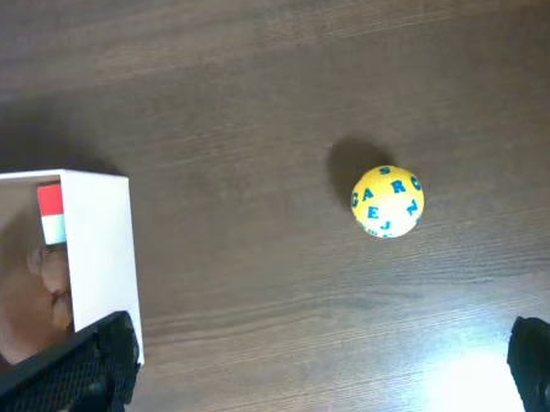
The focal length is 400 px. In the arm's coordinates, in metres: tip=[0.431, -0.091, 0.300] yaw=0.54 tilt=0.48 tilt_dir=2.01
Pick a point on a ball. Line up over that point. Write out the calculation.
Ball: pixel (388, 189)
Where the gripper would land: (314, 239)
Offset right in the image ≈ 0.063 m
Offset up in the image ≈ 0.046 m
Image right, in the arm's axes = (cos(yaw), sin(yaw)) = (cos(0.54), sin(0.54)) = (0.858, 0.514)
Image up, in the arm's axes = (-sin(yaw), cos(yaw)) = (-0.514, 0.858)
Move = offset right · image right + offset up · image up = 0.063 · (0.858, 0.514) + 0.046 · (-0.514, 0.858) = (0.030, 0.072) m
New position = tip + move = (0.431, -0.091) + (0.030, 0.072) = (0.461, -0.019) m
Distance to move = √(0.030² + 0.072²) = 0.078 m
Lined up before moving (within 0.02 m)? 0.078 ≥ 0.02, so no
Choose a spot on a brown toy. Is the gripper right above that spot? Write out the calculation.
Brown toy: pixel (31, 306)
Where the gripper would land: (314, 239)
Offset right in the image ≈ -0.235 m
Offset up in the image ≈ -0.052 m
Image right, in the arm's axes = (cos(yaw), sin(yaw)) = (cos(0.54), sin(0.54)) = (0.858, 0.514)
Image up, in the arm's axes = (-sin(yaw), cos(yaw)) = (-0.514, 0.858)
Move = offset right · image right + offset up · image up = -0.235 · (0.858, 0.514) + (-0.052) · (-0.514, 0.858) = (-0.175, -0.165) m
New position = tip + move = (0.431, -0.091) + (-0.175, -0.165) = (0.256, -0.256) m
Distance to move = √((-0.175)² + (-0.165)²) = 0.241 m
Lined up (within 0.02 m)? 0.241 ≥ 0.02, so no
